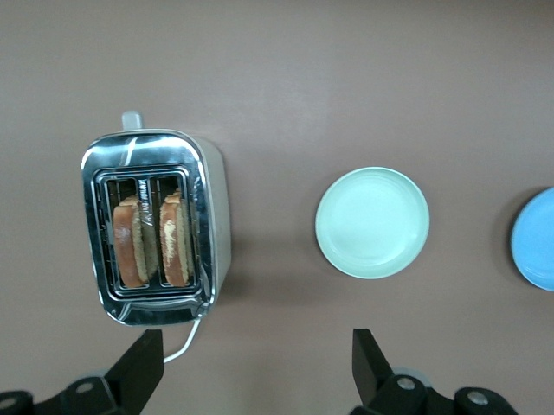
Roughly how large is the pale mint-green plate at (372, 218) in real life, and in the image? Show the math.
True span ≈ 19.8 cm
Opposite edges: (316, 223), (428, 223)
Span in pixels = 428 − 316 = 112 px
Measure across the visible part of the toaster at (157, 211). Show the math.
True span ≈ 24.6 cm
Opposite edges: (148, 128), (169, 323)
Span in pixels = √((169 − 148)² + (323 − 128)²) = 196 px
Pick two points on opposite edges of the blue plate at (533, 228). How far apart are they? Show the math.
True span ≈ 15.5 cm
Opposite edges: (532, 199), (532, 283)
Span in pixels = 283 − 199 = 84 px
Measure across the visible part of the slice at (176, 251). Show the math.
True span ≈ 11.0 cm
Opposite edges: (171, 194), (179, 286)
Span in pixels = √((179 − 171)² + (286 − 194)²) = 92 px
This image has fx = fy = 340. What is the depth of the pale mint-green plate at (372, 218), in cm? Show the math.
Distance from the camera = focal length × true span ÷ span in pixels = 340 × 19.8 ÷ 112 = 60.1 cm
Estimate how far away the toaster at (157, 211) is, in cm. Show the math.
Distance from the camera = focal length × true span ÷ span in pixels = 340 × 24.6 ÷ 196 = 42.7 cm
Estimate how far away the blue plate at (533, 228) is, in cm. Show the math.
Distance from the camera = focal length × true span ÷ span in pixels = 340 × 15.5 ÷ 84 = 62.7 cm
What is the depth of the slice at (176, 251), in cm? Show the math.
Distance from the camera = focal length × true span ÷ span in pixels = 340 × 11.0 ÷ 92 = 40.7 cm
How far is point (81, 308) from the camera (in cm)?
61.1
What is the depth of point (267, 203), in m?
0.592
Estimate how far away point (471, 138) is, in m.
0.586
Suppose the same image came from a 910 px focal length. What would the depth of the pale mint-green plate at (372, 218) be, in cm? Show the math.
Distance from the camera = focal length × true span ÷ span in pixels = 910 × 19.8 ÷ 112 = 160.9 cm
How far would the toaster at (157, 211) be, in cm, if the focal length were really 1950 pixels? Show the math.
Distance from the camera = focal length × true span ÷ span in pixels = 1950 × 24.6 ÷ 196 = 244.7 cm
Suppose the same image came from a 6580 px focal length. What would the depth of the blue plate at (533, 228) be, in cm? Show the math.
Distance from the camera = focal length × true span ÷ span in pixels = 6580 × 15.5 ÷ 84 = 1214.2 cm
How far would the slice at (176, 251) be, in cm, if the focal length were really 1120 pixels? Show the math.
Distance from the camera = focal length × true span ÷ span in pixels = 1120 × 11.0 ÷ 92 = 133.9 cm
